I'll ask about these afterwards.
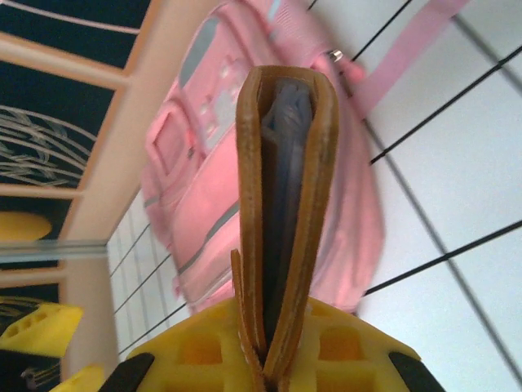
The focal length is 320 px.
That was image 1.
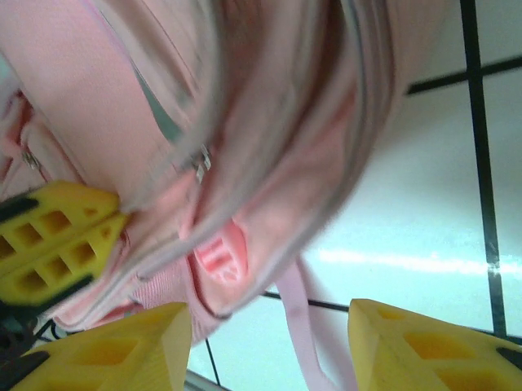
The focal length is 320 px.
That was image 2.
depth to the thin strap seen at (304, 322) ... 18.8 cm
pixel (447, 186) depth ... 12.1 cm
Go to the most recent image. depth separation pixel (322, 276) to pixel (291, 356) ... 3.4 cm
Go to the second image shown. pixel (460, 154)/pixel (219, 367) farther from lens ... Pixel (219, 367)
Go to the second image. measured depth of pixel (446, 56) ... 11.0 cm
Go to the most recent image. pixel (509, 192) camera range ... 11.0 cm
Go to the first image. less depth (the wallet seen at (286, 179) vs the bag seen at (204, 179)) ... The wallet
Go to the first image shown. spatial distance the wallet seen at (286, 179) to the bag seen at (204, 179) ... 33.6 cm
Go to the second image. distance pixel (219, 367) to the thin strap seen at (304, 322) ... 11.6 cm
